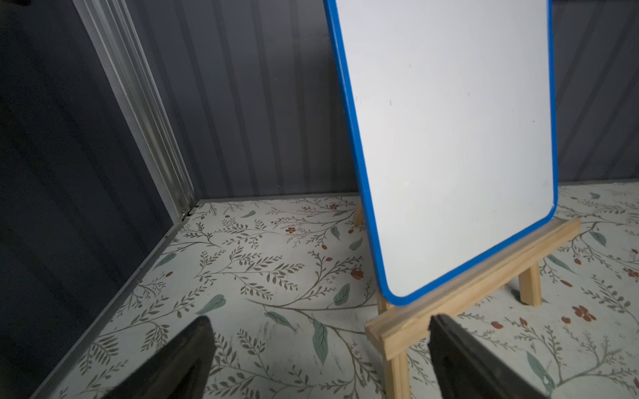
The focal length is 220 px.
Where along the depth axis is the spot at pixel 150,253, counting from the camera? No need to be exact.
approximately 36 cm
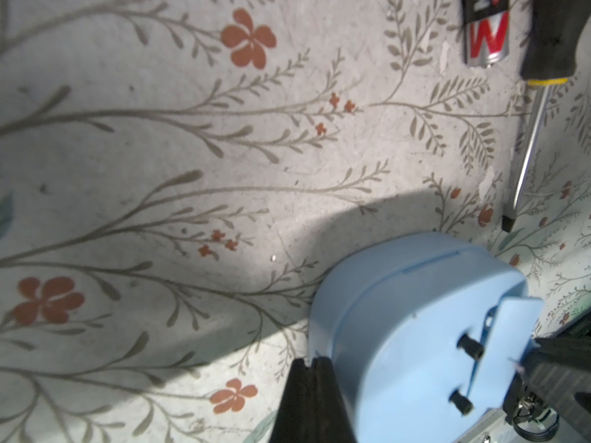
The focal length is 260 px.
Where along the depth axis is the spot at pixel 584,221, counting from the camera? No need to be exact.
approximately 19 cm
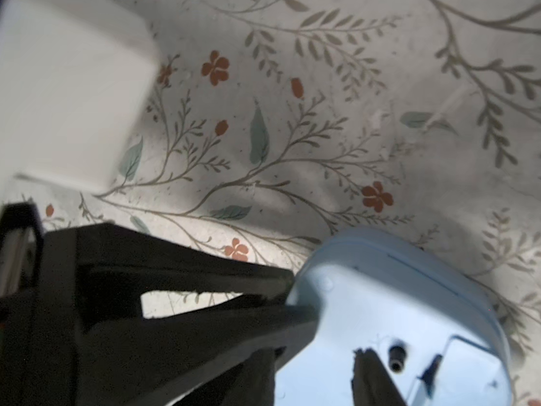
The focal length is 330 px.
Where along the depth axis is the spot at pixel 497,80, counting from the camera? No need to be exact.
approximately 12 cm
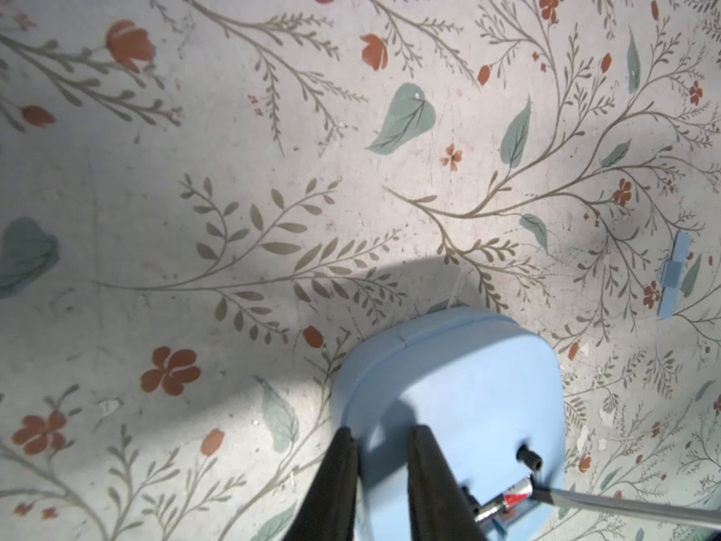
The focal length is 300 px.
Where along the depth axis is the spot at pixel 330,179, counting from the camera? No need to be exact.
approximately 11 cm
